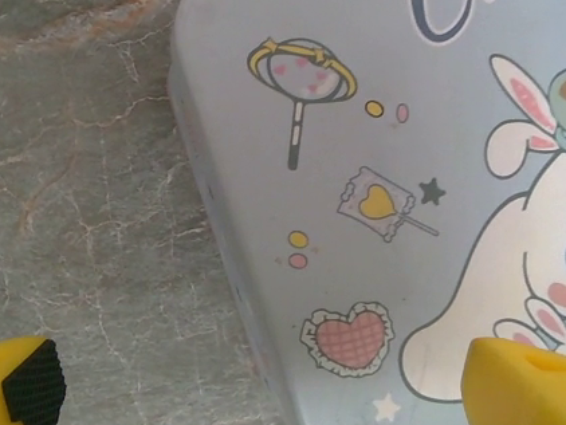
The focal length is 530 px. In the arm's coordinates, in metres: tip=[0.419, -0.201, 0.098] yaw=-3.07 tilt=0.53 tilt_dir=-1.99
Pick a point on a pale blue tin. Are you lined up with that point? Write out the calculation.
Pale blue tin: at (368, 113)
Spot straight below the gripper: (195, 276)
Gap right in the image ≈ 0.025 m
Gap up in the image ≈ 0.045 m
Image right, in the arm's axes = (cos(yaw), sin(yaw)) = (cos(-3.07), sin(-3.07)) = (-0.997, -0.072)
Image up, in the arm's axes = (-sin(yaw), cos(yaw)) = (0.072, -0.997)
Move = gap right × image right + gap up × image up = 0.025 × (-0.997, -0.072) + 0.045 × (0.072, -0.997) = (-0.022, -0.047) m
New position = tip + move = (0.419, -0.201) + (-0.022, -0.047) = (0.397, -0.248) m
Distance to move = √((-0.022)² + (-0.047)²) = 0.052 m
Lined up (within 0.02 m)? 0.052 ≥ 0.02, so no
